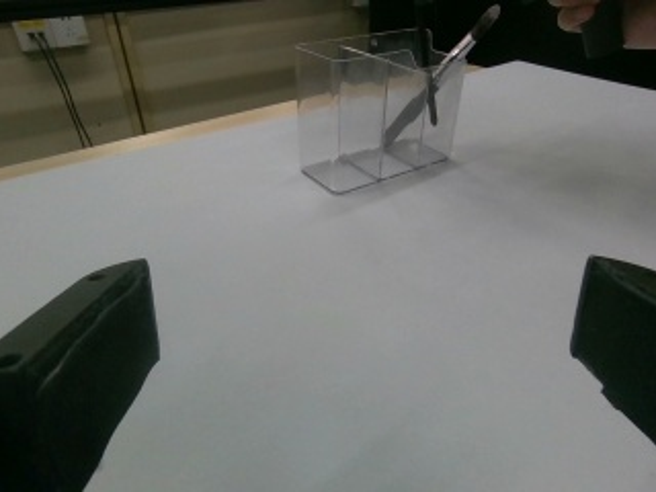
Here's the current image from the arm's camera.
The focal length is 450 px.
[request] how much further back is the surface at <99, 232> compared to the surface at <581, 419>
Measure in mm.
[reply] 116 millimeters
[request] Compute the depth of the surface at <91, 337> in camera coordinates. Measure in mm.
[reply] 71 millimeters
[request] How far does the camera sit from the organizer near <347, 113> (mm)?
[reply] 307 millimeters
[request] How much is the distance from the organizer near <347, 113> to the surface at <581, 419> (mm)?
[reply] 224 millimeters
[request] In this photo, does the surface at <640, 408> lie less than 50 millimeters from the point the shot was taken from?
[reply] No
